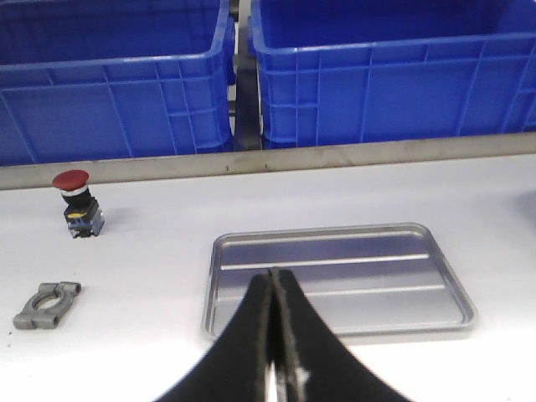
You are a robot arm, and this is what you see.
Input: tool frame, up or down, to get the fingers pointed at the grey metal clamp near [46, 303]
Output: Down
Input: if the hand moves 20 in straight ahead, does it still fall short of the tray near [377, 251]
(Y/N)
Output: N
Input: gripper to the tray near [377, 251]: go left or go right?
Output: Right
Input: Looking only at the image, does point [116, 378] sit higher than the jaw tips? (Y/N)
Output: N
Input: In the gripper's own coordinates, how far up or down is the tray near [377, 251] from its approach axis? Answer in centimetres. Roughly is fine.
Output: Down: 14 cm
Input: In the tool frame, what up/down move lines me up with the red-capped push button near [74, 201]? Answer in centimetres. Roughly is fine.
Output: Down: 11 cm
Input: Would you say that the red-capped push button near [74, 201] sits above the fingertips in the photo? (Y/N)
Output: Y
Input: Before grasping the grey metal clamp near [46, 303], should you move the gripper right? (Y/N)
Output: N
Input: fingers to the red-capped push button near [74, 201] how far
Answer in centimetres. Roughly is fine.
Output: 42 cm
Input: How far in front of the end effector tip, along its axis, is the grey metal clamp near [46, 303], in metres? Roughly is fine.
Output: 0.24 m
